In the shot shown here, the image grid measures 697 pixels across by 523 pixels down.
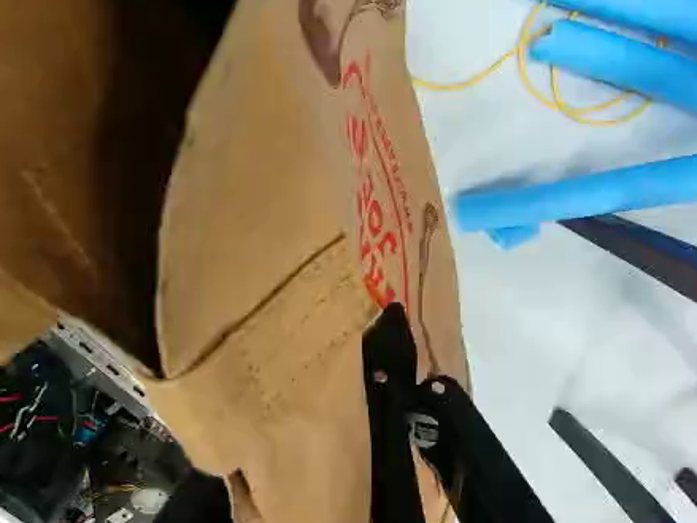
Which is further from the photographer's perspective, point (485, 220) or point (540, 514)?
point (485, 220)

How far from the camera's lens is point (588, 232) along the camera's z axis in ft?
1.69

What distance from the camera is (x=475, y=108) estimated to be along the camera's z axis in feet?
1.74

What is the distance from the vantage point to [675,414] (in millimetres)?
801

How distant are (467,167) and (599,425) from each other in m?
0.62

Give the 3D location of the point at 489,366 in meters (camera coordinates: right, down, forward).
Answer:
(0.260, 0.190, 0.711)

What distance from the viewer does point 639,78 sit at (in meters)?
0.47

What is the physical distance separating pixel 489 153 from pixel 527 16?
18.8 cm

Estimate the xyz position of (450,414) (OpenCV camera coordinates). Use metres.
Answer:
(0.031, 0.046, 0.119)

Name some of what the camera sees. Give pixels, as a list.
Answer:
- bag (289, 172)

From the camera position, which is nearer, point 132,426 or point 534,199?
point 534,199

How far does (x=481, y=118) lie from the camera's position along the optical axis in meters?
0.54

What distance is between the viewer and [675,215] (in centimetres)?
62.0

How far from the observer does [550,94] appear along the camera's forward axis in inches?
20.82

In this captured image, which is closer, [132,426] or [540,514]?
[540,514]

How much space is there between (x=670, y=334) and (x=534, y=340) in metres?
0.28

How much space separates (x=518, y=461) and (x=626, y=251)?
55.4 centimetres

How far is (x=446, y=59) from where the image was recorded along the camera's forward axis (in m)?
0.50
